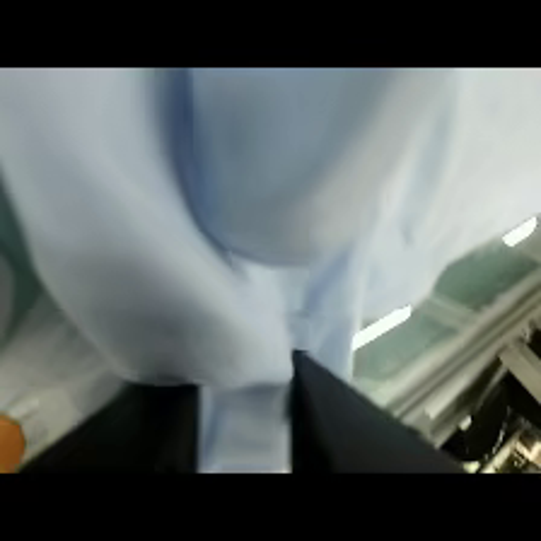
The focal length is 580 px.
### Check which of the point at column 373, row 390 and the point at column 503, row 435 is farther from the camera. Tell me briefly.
It would be the point at column 503, row 435.

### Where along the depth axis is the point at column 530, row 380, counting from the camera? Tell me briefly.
50cm or so.

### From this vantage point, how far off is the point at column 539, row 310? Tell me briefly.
Estimated at 54cm.

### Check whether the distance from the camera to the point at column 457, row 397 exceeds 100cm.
No

